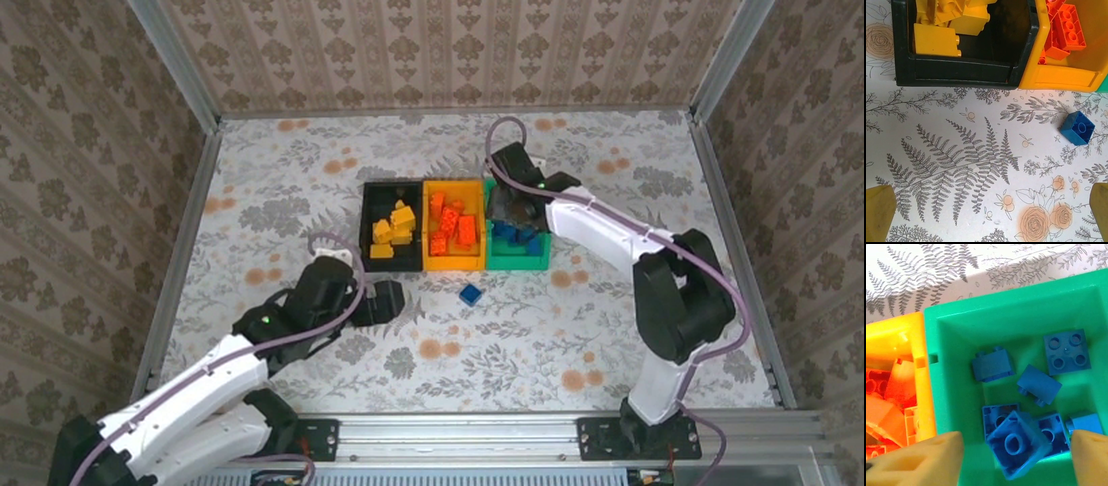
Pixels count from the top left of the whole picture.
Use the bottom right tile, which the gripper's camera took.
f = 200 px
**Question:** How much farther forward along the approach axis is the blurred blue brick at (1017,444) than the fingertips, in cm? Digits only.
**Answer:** 3.6

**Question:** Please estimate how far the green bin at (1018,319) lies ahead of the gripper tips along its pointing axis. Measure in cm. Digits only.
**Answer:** 7.4

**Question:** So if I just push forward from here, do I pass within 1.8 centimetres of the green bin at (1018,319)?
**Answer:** no

